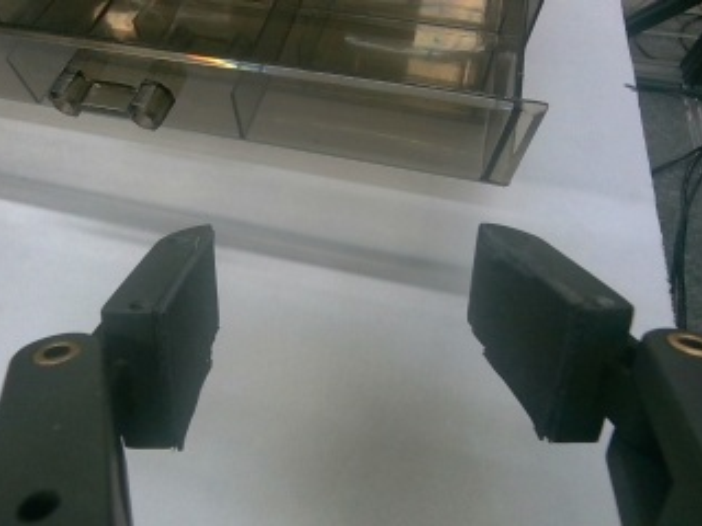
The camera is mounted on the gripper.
**Question:** Quick one: depth of the smoky drawer box at (286, 66)? (Unit: cm) Roughly is fine. Answer in a sentence.
**Answer:** It's about 12 cm away.

**Question:** From where this photo was taken, how far away is the spot at (123, 167)? (Unit: cm) Roughly is fine. Answer in a sentence.
**Answer:** That's 18 cm.

**Question:** From the camera's point of view, is the spot at (235, 220) or the spot at (238, 450) farther away? Answer in a sentence.
**Answer:** The spot at (235, 220) lies farther out.

**Question:** Find the real distance, not the image one, between the smoky drawer box at (286, 66) and the spot at (700, 347). (Unit: cm) Roughly is fine. Tell me briefly.
**Answer:** Just about 10 cm.

**Question:** How far away from the viewer does the spot at (700, 347) sit? (Unit: cm) Roughly is fine. Tell me briefly.
**Answer:** 7 cm from the camera.

